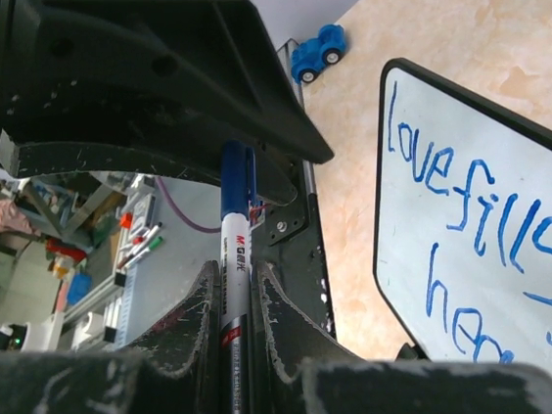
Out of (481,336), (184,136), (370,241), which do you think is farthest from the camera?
(370,241)

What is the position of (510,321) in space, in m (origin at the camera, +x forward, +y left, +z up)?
(0.223, -0.120, -0.059)

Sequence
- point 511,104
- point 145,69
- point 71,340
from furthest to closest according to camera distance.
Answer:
point 71,340 → point 511,104 → point 145,69

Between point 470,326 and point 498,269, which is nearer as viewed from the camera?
point 498,269

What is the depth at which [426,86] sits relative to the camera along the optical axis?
0.24 m

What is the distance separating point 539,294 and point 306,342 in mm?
167

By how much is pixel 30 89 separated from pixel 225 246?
0.275ft

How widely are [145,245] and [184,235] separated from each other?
0.12 metres

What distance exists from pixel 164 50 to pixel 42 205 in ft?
12.13

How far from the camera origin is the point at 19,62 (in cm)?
12.5

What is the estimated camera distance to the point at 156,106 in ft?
0.54

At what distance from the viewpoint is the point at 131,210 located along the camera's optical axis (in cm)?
96.2

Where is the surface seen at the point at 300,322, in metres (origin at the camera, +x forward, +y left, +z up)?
(0.089, -0.005, -0.024)

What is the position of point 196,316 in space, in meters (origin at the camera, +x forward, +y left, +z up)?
(0.090, 0.017, -0.023)

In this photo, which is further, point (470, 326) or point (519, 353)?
point (470, 326)

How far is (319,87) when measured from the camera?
25.31 inches

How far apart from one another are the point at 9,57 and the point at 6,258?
5202 mm

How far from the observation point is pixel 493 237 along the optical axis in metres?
0.22

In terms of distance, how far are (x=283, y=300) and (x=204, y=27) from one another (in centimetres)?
12.1

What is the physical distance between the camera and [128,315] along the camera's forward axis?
78.7cm

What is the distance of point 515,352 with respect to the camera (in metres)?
0.23

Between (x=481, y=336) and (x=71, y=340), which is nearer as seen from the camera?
(x=481, y=336)

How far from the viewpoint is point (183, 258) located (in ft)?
2.37
